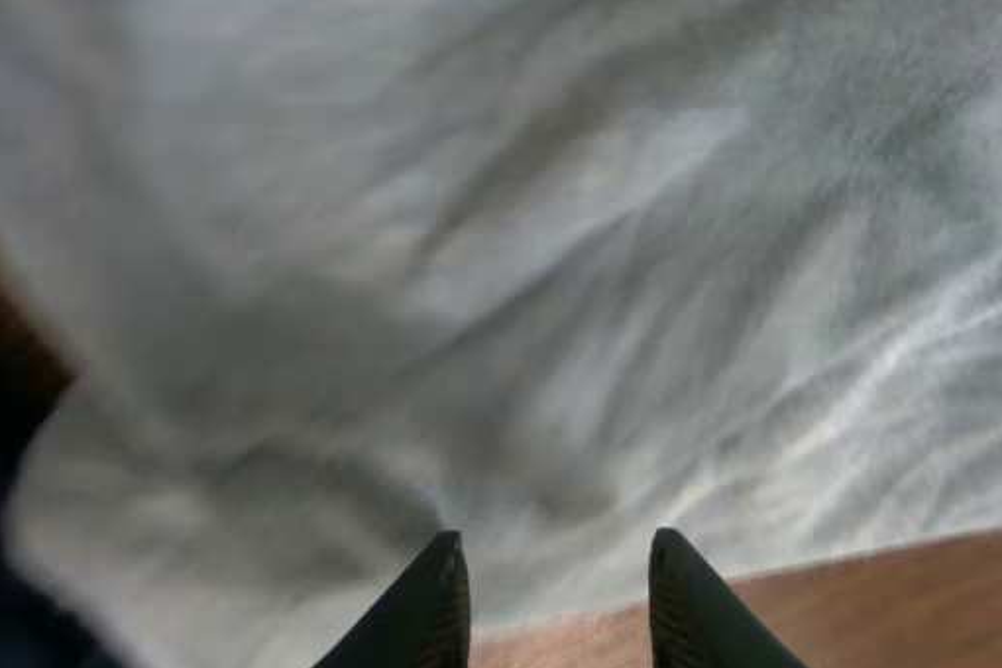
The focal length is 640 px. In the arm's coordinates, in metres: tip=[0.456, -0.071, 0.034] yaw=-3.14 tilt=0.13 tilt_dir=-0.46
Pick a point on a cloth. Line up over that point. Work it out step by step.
Cloth: pixel (547, 266)
Where the gripper would land: (576, 463)
Gap right in the picture ≈ -0.005 m
Gap up in the picture ≈ 0.039 m
Picture right, in the arm's axes = (cos(yaw), sin(yaw)) = (cos(-3.14), sin(-3.14)) = (-1.000, -0.002)
Picture up, in the arm's axes = (-sin(yaw), cos(yaw)) = (0.002, -1.000)
Move = gap right · picture right + gap up · picture up = -0.005 · (-1.000, -0.002) + 0.039 · (0.002, -1.000) = (0.005, -0.039) m
New position = tip + move = (0.456, -0.071) + (0.005, -0.039) = (0.461, -0.110) m
Length of the move = √(0.005² + (-0.039)²) = 0.039 m
Lined up before moving (within 0.02 m)? 0.039 ≥ 0.02, so no
